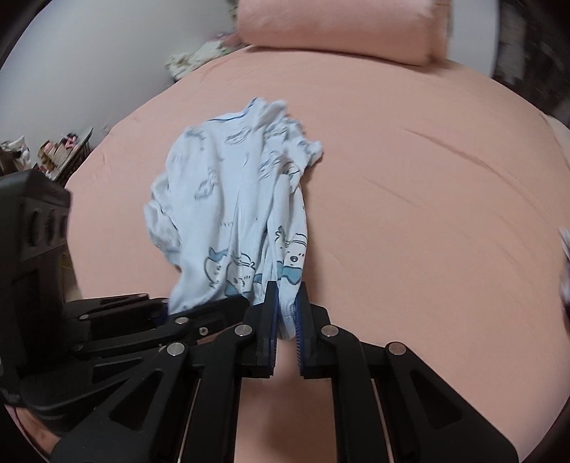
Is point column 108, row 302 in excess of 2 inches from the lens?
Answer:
Yes
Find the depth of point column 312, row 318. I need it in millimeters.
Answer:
Around 89 millimeters
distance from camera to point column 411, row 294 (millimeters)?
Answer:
Around 148 millimeters
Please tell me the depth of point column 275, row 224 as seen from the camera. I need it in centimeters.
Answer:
Around 13.7 centimeters
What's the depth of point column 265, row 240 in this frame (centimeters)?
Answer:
Around 13.7 centimeters
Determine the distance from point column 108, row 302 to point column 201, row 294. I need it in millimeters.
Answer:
Around 66 millimeters
